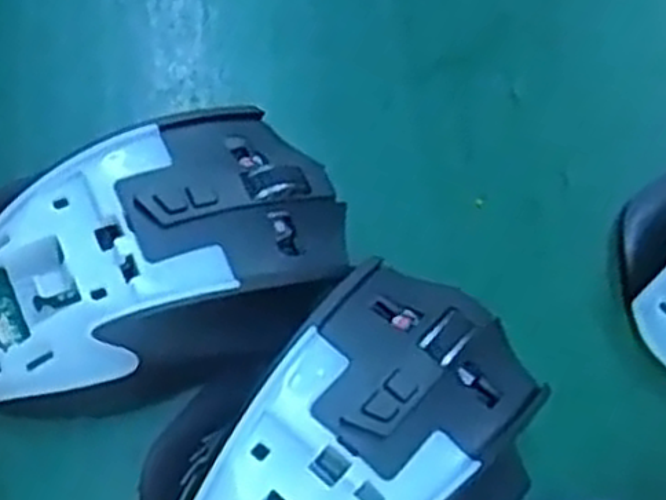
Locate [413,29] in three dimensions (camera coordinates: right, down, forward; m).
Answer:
(0.026, -0.075, 0.354)

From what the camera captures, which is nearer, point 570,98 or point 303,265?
point 303,265

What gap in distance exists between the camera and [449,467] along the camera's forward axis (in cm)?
25.1

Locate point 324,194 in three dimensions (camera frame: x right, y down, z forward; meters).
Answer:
(-0.003, -0.016, 0.289)

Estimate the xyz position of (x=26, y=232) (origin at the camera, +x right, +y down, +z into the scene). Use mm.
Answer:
(-82, -5, 258)

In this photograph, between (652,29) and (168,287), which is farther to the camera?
(652,29)

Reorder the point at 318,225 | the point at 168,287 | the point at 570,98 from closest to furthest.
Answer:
the point at 168,287 → the point at 318,225 → the point at 570,98

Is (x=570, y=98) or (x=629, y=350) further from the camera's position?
(x=570, y=98)

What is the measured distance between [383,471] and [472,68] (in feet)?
0.51

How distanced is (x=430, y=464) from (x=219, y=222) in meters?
0.08

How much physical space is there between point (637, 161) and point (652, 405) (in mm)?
77

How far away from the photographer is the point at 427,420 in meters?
0.25

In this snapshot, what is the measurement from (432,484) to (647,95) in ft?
0.54

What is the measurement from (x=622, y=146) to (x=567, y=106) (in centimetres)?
2.1

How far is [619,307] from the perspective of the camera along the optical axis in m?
0.32

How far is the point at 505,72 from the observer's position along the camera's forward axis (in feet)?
1.13

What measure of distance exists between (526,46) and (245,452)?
0.588 ft

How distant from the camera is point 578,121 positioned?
0.34 meters

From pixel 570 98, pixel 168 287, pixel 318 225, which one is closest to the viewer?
pixel 168 287

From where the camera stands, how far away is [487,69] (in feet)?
1.14

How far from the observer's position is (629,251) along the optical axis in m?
0.32

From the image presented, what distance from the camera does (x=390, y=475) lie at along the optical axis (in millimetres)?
244

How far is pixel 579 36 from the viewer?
35.4 cm
